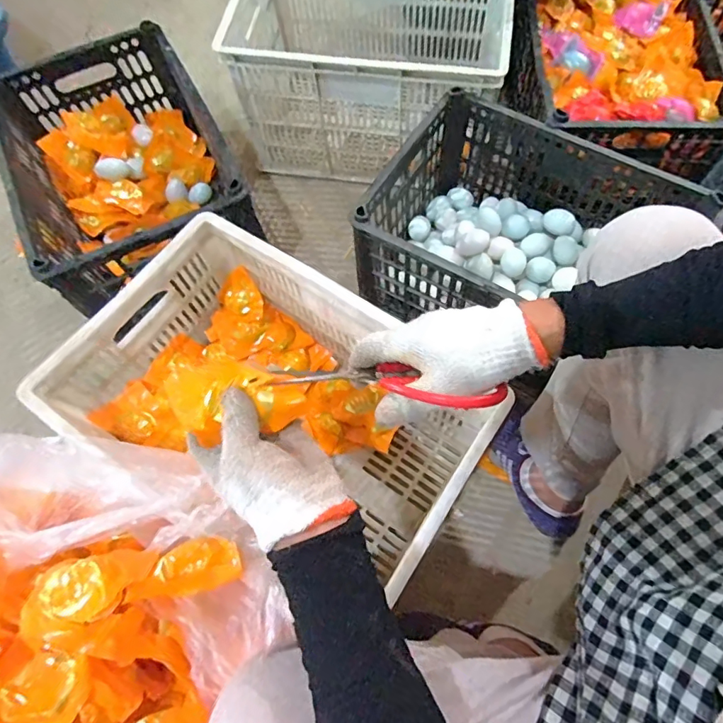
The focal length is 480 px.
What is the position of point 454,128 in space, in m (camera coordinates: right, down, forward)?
(0.160, -0.394, 0.803)

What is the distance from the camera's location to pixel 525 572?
68.1cm

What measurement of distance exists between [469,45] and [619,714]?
1.10 meters

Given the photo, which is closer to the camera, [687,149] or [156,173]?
[687,149]

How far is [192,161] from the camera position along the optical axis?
3.153ft

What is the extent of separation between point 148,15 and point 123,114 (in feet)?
1.46

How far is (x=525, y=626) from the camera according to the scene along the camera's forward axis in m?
0.65

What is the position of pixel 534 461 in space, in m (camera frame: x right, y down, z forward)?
(0.231, 0.133, 0.626)

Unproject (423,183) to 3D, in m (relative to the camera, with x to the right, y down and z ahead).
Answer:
(0.111, -0.314, 0.838)

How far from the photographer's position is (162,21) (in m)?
1.19

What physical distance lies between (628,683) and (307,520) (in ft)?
0.90

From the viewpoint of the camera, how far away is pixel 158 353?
695 mm

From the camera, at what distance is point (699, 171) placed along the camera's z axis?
2.464 ft

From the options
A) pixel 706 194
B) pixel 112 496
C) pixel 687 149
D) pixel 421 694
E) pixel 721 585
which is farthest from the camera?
pixel 687 149

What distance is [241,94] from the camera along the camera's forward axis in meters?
0.86

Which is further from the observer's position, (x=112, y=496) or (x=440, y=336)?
(x=112, y=496)

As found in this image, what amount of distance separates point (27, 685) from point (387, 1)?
1.15 m

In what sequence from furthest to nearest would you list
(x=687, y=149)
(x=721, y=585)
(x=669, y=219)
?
(x=687, y=149) → (x=669, y=219) → (x=721, y=585)

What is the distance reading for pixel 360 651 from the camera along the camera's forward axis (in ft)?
0.97

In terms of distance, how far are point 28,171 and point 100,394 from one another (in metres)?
0.43

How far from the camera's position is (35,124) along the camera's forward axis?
90.2 cm

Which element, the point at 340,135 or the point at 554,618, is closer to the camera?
the point at 554,618

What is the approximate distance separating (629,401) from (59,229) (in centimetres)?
86.5
